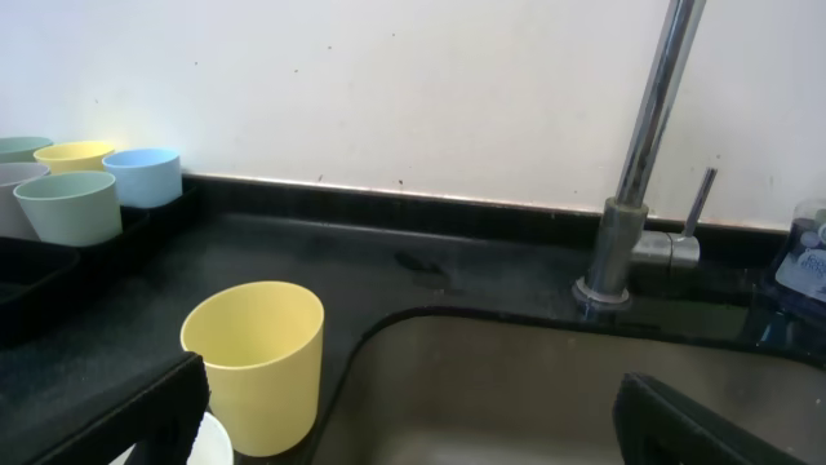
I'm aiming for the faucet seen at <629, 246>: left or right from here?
right

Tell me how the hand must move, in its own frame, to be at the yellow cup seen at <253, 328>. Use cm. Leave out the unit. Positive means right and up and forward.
(-10.4, -10.5, 14.0)

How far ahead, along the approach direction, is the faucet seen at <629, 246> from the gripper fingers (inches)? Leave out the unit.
10.6

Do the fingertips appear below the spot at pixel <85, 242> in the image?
yes

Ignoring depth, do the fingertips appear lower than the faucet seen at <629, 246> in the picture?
yes

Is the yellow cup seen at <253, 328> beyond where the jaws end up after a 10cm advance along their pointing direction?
yes

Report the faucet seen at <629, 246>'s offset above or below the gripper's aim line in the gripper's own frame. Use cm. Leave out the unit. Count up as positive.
-11.3

